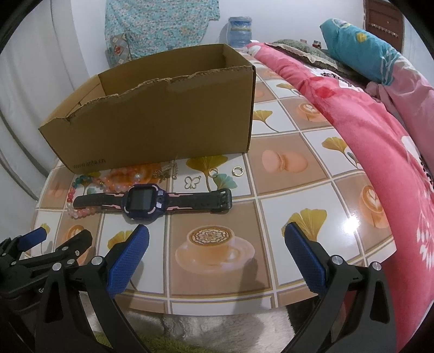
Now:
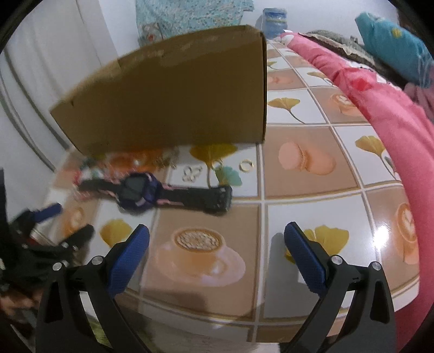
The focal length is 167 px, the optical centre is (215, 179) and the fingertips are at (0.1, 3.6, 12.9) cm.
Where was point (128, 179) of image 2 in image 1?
[134, 192]
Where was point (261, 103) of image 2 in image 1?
[248, 120]
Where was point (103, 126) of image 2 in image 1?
[100, 144]
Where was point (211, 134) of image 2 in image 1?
[205, 147]
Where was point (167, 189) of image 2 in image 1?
[174, 197]
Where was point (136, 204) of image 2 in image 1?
[148, 213]
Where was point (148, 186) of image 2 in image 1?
[157, 196]
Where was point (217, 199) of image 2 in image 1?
[220, 200]
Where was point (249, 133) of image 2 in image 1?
[236, 145]
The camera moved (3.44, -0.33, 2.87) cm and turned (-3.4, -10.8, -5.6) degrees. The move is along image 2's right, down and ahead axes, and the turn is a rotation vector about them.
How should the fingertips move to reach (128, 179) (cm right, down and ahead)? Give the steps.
In image 1: (134, 192)
Lens distortion: large, but it mostly cancels out here
With the camera's turn undone = (134, 192) rotated by (3.4, 10.8, 5.6) degrees = (170, 176)
Disparity in x = 170 - 128 = 42 px
Pixels from centre = 170 - 215 = -45 px
Depth = (focal length * move right - pixels from centre * move ahead) / disparity = (167 * 3.44 - (-45) * 2.87) / 42 = (574.48 - (-129.15)) / 42 = 703.63 / 42 = 16.8 cm
Right of the camera ≈ -9.6 cm
Down from the camera ≈ 0.0 cm
Offset = (right, down, depth) - fingertips = (-9.6, 0.0, 16.8) - (0.1, 3.6, 12.9) = (-9.7, -3.6, 3.9) cm
Is that point where the fingertips would close? no
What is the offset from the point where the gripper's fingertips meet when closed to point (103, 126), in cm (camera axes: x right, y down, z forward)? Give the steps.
In image 1: (100, 144)
Lens distortion: too large to triangulate
Estimated depth ≈ 18.0 cm
Right of the camera ≈ -15.1 cm
Down from the camera ≈ -7.2 cm
Offset = (right, down, depth) - fingertips = (-15.1, -7.2, 18.0) - (0.1, 3.6, 12.9) = (-15.2, -10.8, 5.1) cm
Is that point where the fingertips would close? no
